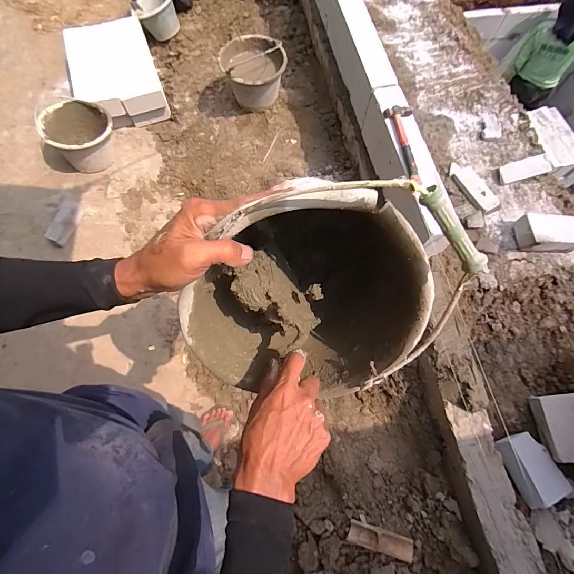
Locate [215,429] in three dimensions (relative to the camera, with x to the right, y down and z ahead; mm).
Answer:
(-258, 514, 1237)

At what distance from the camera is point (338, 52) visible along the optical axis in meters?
1.351

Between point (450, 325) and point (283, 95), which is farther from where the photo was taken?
point (283, 95)

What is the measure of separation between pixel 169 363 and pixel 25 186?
97.8cm

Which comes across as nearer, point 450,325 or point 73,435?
point 73,435

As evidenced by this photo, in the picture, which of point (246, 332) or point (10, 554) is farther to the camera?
point (246, 332)

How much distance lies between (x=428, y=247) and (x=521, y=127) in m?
0.726

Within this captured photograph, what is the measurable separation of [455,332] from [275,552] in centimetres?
88.3

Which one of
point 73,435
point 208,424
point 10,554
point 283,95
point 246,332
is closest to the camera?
point 10,554

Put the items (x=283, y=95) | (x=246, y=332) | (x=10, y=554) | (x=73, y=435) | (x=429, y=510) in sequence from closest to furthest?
(x=10, y=554) < (x=73, y=435) < (x=246, y=332) < (x=429, y=510) < (x=283, y=95)

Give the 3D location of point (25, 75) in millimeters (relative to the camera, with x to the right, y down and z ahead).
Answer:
(-1229, -994, 1617)

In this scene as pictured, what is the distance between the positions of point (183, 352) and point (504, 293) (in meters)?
1.163

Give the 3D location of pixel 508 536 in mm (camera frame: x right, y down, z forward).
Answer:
(550, 618, 853)

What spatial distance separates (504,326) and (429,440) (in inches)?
18.04

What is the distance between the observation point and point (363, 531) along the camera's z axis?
3.381 feet

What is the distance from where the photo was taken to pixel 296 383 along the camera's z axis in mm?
383

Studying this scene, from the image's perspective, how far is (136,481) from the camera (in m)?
0.342

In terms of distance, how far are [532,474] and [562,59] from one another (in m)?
2.308

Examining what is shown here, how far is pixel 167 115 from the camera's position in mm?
1637

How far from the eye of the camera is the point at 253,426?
36.4cm

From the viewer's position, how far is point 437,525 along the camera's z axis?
0.973 meters

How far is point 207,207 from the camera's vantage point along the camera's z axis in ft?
1.010

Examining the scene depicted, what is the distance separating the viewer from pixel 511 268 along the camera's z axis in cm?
113.3
